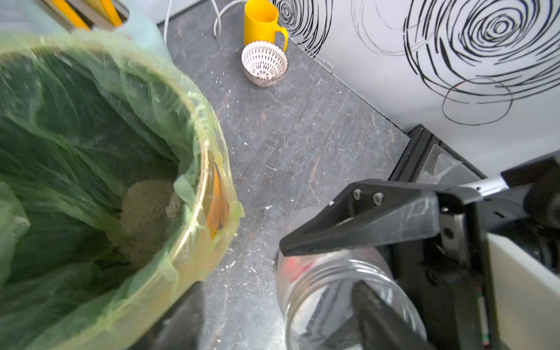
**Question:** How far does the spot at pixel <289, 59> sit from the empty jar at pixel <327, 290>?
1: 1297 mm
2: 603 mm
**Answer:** 2: 603 mm

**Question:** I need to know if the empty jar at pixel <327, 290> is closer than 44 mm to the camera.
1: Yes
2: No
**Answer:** 2: No

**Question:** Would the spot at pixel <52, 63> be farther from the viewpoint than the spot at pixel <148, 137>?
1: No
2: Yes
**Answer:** 1: No

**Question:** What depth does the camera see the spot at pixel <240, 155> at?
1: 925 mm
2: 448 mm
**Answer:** 2: 448 mm

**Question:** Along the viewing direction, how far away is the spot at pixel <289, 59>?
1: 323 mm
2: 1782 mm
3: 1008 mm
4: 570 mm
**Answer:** 4: 570 mm

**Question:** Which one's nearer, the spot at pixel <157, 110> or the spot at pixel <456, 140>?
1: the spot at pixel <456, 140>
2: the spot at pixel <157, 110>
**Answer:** 2: the spot at pixel <157, 110>

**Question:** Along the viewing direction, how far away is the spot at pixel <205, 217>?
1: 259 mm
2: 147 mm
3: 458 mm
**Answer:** 2: 147 mm

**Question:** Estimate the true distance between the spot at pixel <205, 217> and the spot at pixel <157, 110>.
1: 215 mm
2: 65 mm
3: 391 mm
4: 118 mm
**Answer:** 4: 118 mm

